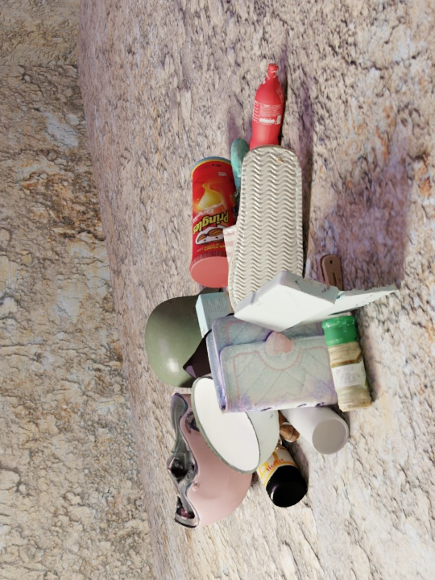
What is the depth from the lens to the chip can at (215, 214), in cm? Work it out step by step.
Edges: (215, 156), (212, 288)
Real size parallel to the image plane ≈ 21.6 cm
Apparent size = √((215 − 212)² + (288 − 156)²) = 132 px
Focal length ≈ 740 px
Depth = focal length × real size ÷ apparent size = 740 × 21.6 ÷ 132 = 121.1 cm
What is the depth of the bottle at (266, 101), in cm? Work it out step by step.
Edges: (274, 63), (263, 146)
Real size parallel to the image plane ≈ 11.8 cm
Apparent size = √((274 − 263)² + (146 − 63)²) = 84 px
Depth = focal length × real size ÷ apparent size = 740 × 11.8 ÷ 84 = 104.0 cm
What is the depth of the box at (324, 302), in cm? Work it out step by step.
Edges: (248, 322), (391, 285)
Real size parallel to the image plane ≈ 16.9 cm
Apparent size = √((391 − 248)² + (322 − 285)²) = 148 px
Depth = focal length × real size ÷ apparent size = 740 × 16.9 ÷ 148 = 84.5 cm
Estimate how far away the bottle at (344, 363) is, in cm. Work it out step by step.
Edges: (337, 316), (357, 409)
Real size parallel to the image plane ≈ 11.3 cm
Apparent size = √((357 − 337)² + (409 − 316)²) = 95 px
Depth = focal length × real size ÷ apparent size = 740 × 11.3 ÷ 95 = 88.0 cm
